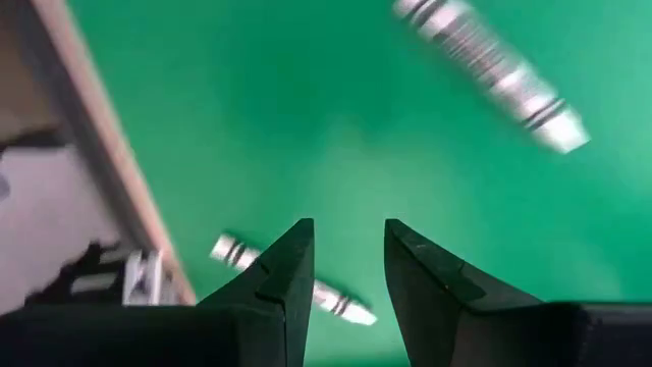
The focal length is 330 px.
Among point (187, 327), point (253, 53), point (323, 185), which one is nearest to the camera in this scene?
point (187, 327)

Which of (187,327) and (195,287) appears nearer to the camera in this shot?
(187,327)

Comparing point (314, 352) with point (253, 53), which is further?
point (314, 352)

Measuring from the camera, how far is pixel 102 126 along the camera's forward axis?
0.470ft

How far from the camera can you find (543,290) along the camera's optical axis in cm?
17.1

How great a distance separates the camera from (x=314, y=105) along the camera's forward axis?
0.442 ft

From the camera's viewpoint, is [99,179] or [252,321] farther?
[99,179]

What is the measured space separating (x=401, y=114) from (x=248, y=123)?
0.064 m

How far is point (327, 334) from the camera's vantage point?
0.629 ft

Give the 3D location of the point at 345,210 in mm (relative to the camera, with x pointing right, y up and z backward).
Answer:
(10, -14, -156)

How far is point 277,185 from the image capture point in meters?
0.152

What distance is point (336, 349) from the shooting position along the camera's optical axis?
19.7 centimetres

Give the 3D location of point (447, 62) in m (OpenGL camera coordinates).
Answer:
(0.047, 0.045, -0.125)

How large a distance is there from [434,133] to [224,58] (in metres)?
0.089

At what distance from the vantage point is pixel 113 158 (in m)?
0.150

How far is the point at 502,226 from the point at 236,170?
0.416 ft

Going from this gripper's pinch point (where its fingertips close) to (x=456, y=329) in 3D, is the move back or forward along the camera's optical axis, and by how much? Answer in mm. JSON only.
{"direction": "back", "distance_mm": 46}

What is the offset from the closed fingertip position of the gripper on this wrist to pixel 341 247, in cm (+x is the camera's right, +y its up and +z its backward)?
(-0.2, -1.5, -5.6)

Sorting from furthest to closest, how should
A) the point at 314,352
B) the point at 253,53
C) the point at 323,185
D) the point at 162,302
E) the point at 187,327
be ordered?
the point at 314,352 → the point at 162,302 → the point at 323,185 → the point at 253,53 → the point at 187,327

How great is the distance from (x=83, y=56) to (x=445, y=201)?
16.5 cm

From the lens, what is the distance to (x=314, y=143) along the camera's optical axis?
14.2 centimetres

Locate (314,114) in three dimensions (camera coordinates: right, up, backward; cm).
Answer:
(-0.4, 2.7, -13.6)

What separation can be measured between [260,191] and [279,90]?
47mm

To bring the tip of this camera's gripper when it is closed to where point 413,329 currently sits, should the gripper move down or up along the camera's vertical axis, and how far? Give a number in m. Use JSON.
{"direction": "down", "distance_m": 0.019}

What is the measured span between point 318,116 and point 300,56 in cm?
2.4

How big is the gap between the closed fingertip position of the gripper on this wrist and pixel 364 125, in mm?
50

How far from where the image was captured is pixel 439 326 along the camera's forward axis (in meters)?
0.069
